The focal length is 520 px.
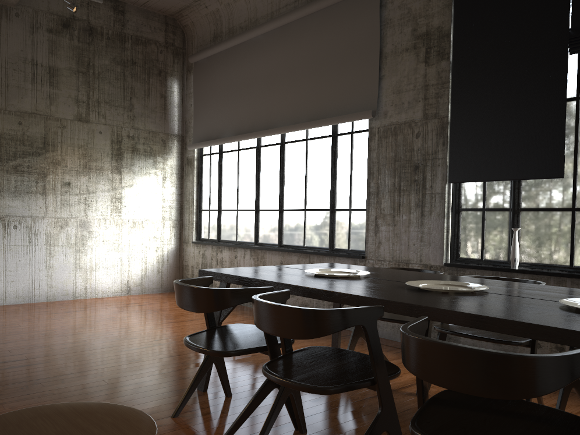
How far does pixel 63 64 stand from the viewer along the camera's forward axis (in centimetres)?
864

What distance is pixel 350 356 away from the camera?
3136mm

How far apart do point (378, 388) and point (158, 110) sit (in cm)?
821

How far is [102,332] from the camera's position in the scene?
6.29m

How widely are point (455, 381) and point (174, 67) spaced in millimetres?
9294

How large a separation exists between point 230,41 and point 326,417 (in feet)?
22.3

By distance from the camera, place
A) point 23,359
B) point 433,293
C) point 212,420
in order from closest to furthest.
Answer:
point 433,293 → point 212,420 → point 23,359

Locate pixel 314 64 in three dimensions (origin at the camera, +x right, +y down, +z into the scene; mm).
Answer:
(349, -2159, 7366)

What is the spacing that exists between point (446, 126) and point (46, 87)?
6.40 m

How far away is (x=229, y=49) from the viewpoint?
8.96 meters

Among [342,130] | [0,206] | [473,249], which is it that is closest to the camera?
[473,249]

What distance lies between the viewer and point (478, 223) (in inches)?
219

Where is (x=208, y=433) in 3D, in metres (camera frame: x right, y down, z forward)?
(-0.54, 1.43, 3.37)

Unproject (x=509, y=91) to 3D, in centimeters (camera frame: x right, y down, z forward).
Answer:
(222, -127, 528)

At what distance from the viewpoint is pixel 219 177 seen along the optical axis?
932 centimetres

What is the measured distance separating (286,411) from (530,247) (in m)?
3.00

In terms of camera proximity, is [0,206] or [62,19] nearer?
[0,206]

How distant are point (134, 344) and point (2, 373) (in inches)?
56.6

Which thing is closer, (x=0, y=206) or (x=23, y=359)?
(x=23, y=359)

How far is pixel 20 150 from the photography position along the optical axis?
822cm

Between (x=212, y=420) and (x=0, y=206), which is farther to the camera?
(x=0, y=206)

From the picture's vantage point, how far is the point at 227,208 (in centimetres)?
917

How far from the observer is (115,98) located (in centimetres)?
923
